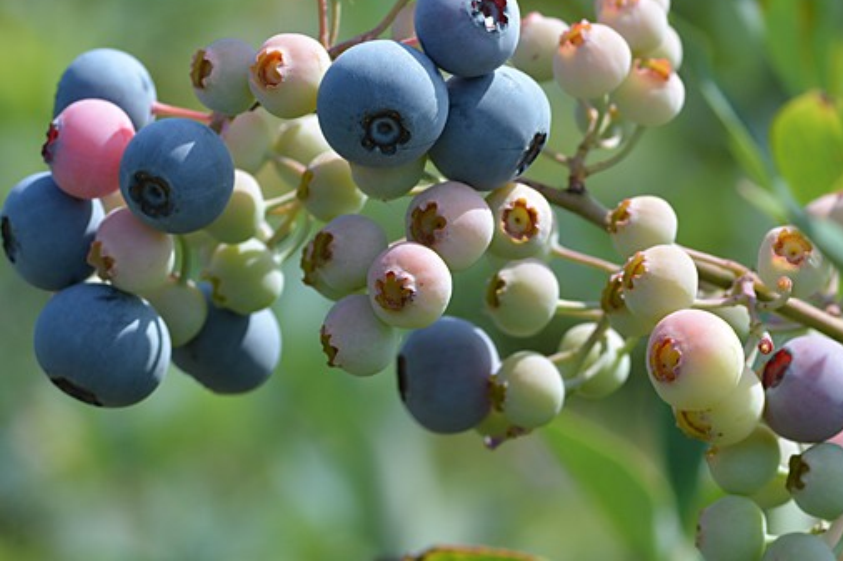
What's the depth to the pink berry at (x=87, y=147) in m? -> It's about 0.240 meters away.
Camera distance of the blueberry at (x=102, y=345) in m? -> Around 0.240 meters.
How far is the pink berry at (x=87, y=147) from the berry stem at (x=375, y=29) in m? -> Approximately 0.034 meters.
